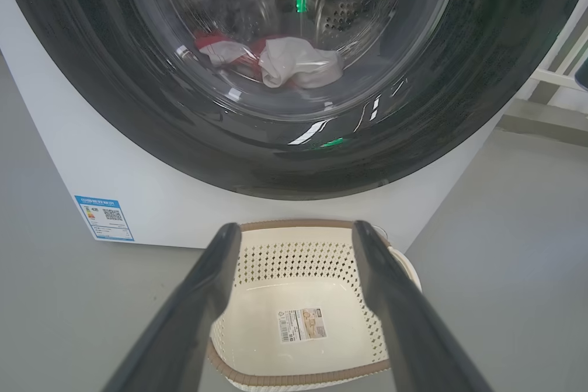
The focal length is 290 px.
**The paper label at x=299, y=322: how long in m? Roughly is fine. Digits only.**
0.08

